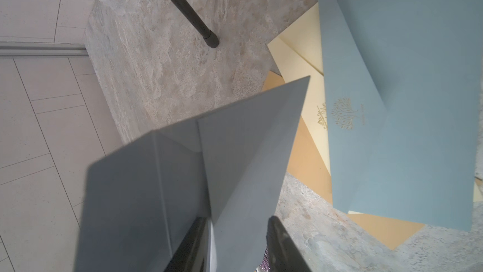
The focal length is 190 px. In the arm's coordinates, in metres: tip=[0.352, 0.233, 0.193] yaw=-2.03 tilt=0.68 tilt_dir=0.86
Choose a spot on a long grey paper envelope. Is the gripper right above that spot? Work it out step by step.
Long grey paper envelope: pixel (414, 14)
Spot straight below the gripper: (325, 125)
Gap right in the image ≈ 0.056 m
Gap up in the image ≈ 0.108 m
Image right, in the arm's axes = (cos(yaw), sin(yaw)) = (cos(-2.03), sin(-2.03)) = (-0.443, -0.896)
Image up, in the arm's axes = (-sin(yaw), cos(yaw)) = (0.896, -0.443)
Move = gap right × image right + gap up × image up = 0.056 × (-0.443, -0.896) + 0.108 × (0.896, -0.443) = (0.072, -0.098) m
Goal = tip + move = (0.352, 0.233) + (0.072, -0.098) = (0.424, 0.135) m
Distance to move = √(0.072² + (-0.098)²) = 0.122 m
Lined up (within 0.02 m)? 0.122 ≥ 0.02, so no
